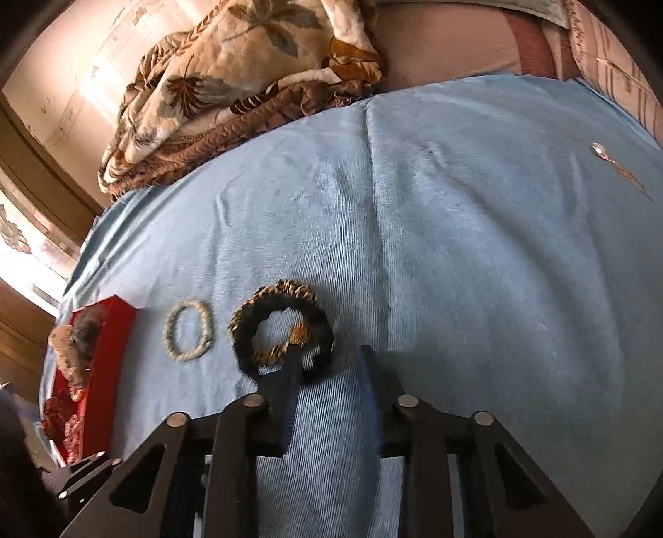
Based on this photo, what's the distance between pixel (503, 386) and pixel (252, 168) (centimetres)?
~32.0 cm
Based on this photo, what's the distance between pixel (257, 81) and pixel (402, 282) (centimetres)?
~36.4 cm
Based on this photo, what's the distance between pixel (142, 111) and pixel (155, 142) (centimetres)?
~10.0 cm
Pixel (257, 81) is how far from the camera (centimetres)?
~27.7 cm
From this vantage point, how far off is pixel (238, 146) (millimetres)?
~365 mm
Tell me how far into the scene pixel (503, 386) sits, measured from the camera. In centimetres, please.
~8.7 cm
